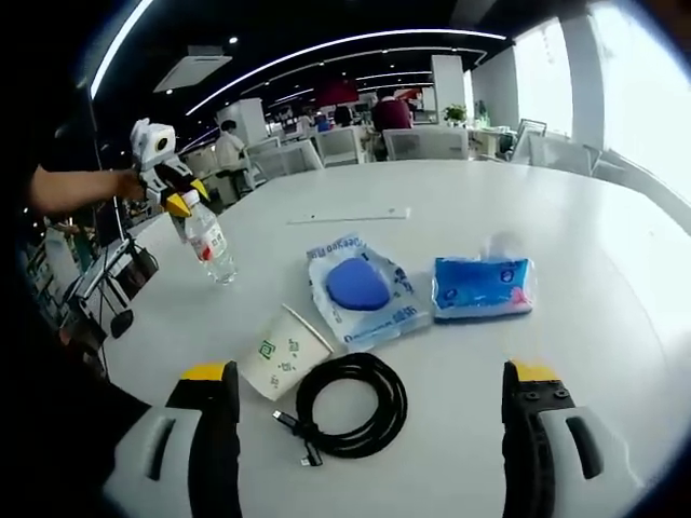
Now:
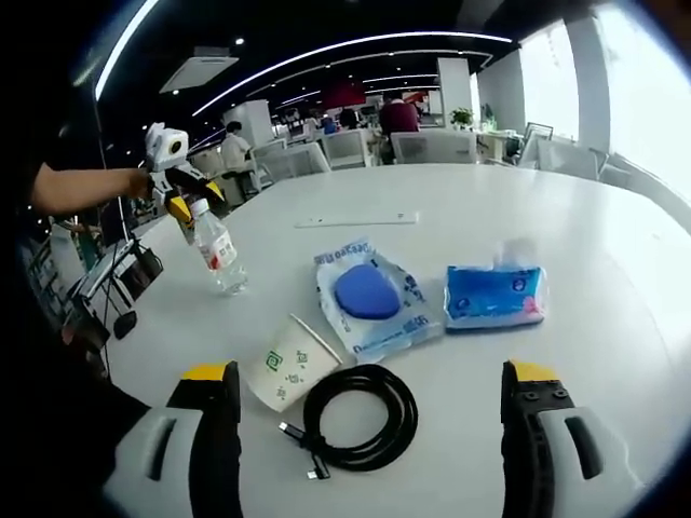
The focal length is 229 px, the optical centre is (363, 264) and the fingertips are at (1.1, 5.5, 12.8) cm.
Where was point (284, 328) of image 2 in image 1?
[276, 318]
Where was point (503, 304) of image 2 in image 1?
[491, 295]
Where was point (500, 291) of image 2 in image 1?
[488, 282]
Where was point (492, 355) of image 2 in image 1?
[481, 345]
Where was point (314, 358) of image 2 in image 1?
[306, 347]
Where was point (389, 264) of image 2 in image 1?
[379, 258]
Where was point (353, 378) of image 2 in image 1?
[345, 366]
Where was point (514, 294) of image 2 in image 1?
[502, 284]
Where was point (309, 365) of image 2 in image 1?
[301, 353]
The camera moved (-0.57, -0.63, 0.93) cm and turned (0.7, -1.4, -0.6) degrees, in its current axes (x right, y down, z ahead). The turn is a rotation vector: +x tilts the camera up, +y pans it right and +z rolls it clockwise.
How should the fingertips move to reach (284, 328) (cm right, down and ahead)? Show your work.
Match in image 1: (276, 318)
Lens distortion: small
Corrected for the turn = (276, 318) rotated by (-0.7, 1.4, 0.6) degrees = (282, 320)
Disparity in y = 320 - 328 = -8 px, too small to triangulate
Depth by eye ≈ 21.2 cm
Right of the camera ≈ -8.0 cm
Down from the camera ≈ 6.5 cm
From the fingertips = (right, down, depth) - fingertips = (-8.0, 6.5, 21.2) - (1.1, 5.5, 12.8) = (-9.1, 1.0, 8.4) cm
Would closing now pinch that exact spot? no
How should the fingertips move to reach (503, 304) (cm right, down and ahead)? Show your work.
Match in image 1: (491, 295)
Lens distortion: too large to triangulate
Depth by eye ≈ 23.7 cm
Right of the camera ≈ 16.9 cm
Down from the camera ≈ 4.9 cm
From the fingertips = (right, down, depth) - fingertips = (16.9, 4.9, 23.7) - (1.1, 5.5, 12.8) = (15.8, -0.6, 10.9) cm
Would closing now pinch that exact spot? no
